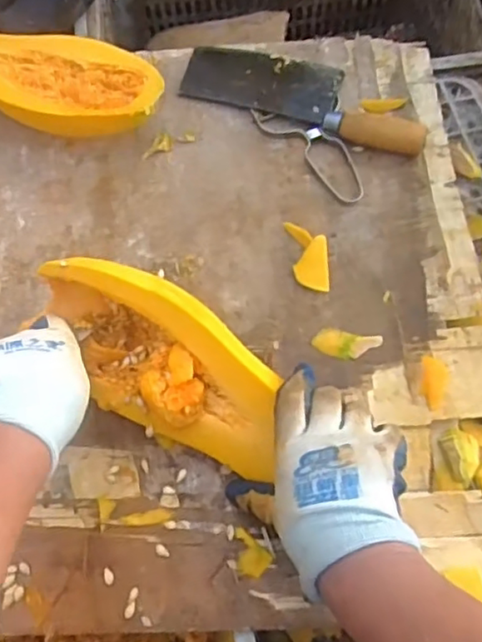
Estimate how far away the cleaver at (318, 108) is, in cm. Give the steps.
Endpoints: (187, 64), (426, 130)
Actual span ≈ 27.1 cm
Span in the image = √((426 − 187)² + (130 − 64)²) = 248 px
Focal length ≈ 610 px
Distance from the camera = focal length × actual span ÷ span in the image = 610 × 27.1 ÷ 248 = 66.7 cm
